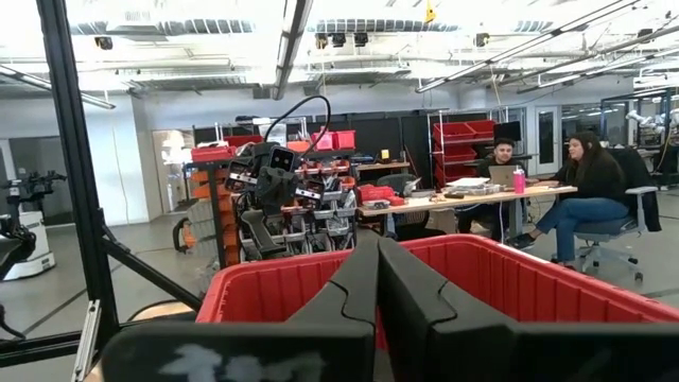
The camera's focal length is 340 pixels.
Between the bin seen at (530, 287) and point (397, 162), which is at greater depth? Point (397, 162)
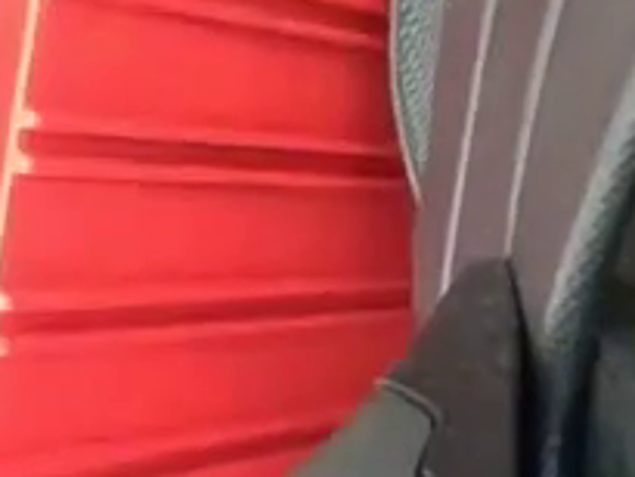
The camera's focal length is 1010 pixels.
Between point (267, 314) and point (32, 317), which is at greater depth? Point (267, 314)
